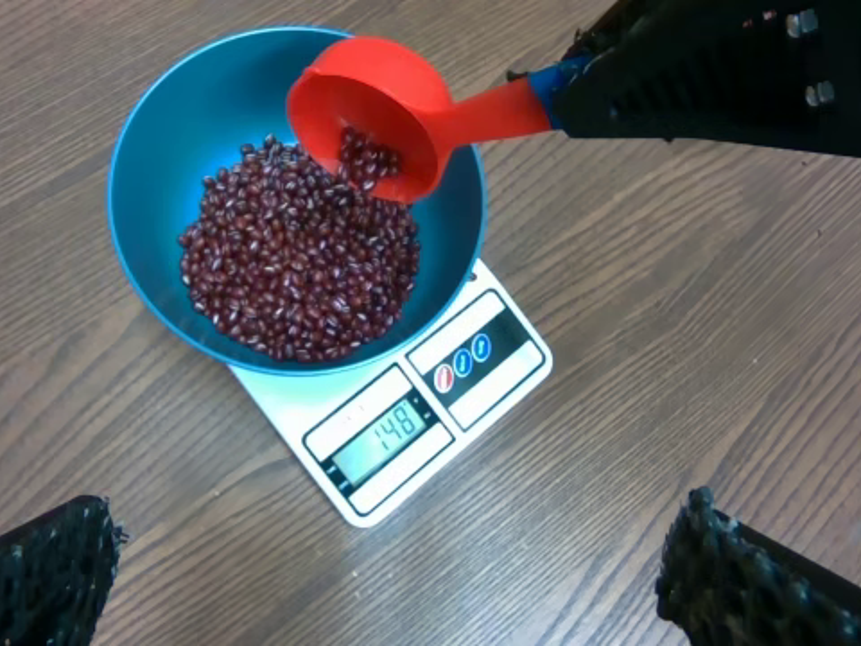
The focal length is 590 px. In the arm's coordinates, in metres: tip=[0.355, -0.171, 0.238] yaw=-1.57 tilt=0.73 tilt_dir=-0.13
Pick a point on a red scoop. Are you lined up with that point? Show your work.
Red scoop: at (372, 88)
Where the gripper would land if lowered vertically: (349, 497)
Gap right in the image ≈ -0.002 m
Gap up in the image ≈ 0.139 m
Image right, in the arm's axes = (cos(yaw), sin(yaw)) = (cos(-1.57), sin(-1.57)) = (0.001, -1.000)
Image up, in the arm's axes = (-sin(yaw), cos(yaw)) = (1.000, 0.001)
Move = gap right · image right + gap up · image up = -0.002 · (0.001, -1.000) + 0.139 · (1.000, 0.001) = (0.139, 0.002) m
Target = tip + move = (0.355, -0.171) + (0.139, 0.002) = (0.494, -0.169) m
Length of the move = √(0.139² + 0.002²) = 0.139 m
Lined up (within 0.02 m)? 0.139 ≥ 0.02, so no
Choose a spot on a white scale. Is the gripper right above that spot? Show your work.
White scale: at (381, 420)
Where the gripper would land if lowered vertically: (349, 497)
Gap right in the image ≈ 0.016 m
Gap up in the image ≈ 0.041 m
Image right, in the arm's axes = (cos(yaw), sin(yaw)) = (cos(-1.57), sin(-1.57)) = (0.001, -1.000)
Image up, in the arm's axes = (-sin(yaw), cos(yaw)) = (1.000, 0.001)
Move = gap right · image right + gap up · image up = 0.016 · (0.001, -1.000) + 0.041 · (1.000, 0.001) = (0.041, -0.016) m
Target = tip + move = (0.355, -0.171) + (0.041, -0.016) = (0.396, -0.187) m
Length of the move = √(0.041² + (-0.016)²) = 0.044 m
Lined up (within 0.02 m)? 0.044 ≥ 0.02, so no
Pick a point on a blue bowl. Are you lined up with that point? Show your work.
Blue bowl: at (208, 110)
Where the gripper would land if lowered vertically: (349, 497)
Gap right in the image ≈ -0.079 m
Gap up in the image ≈ 0.189 m
Image right, in the arm's axes = (cos(yaw), sin(yaw)) = (cos(-1.57), sin(-1.57)) = (0.001, -1.000)
Image up, in the arm's axes = (-sin(yaw), cos(yaw)) = (1.000, 0.001)
Move = gap right · image right + gap up · image up = -0.079 · (0.001, -1.000) + 0.189 · (1.000, 0.001) = (0.189, 0.079) m
Target = tip + move = (0.355, -0.171) + (0.189, 0.079) = (0.544, -0.092) m
Length of the move = √(0.189² + 0.079²) = 0.205 m
Lined up (within 0.02 m)? 0.205 ≥ 0.02, so no
